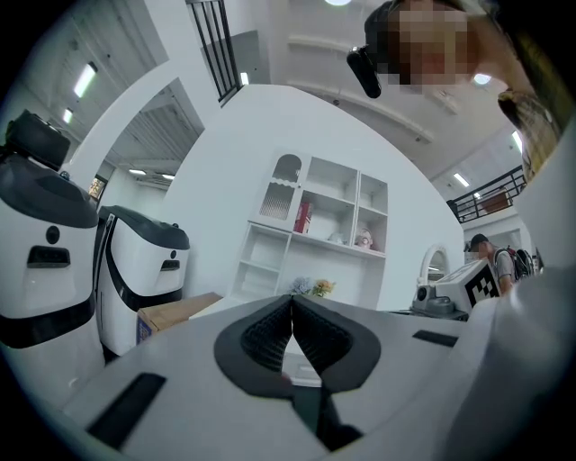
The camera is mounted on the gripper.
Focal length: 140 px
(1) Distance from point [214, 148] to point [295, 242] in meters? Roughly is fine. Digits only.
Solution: 1.36
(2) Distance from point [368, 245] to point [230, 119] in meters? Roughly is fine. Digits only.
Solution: 2.12
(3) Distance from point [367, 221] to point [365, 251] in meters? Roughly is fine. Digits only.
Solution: 0.36
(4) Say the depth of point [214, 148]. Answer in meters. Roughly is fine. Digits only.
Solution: 1.28
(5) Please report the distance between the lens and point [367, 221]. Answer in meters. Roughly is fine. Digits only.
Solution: 1.07
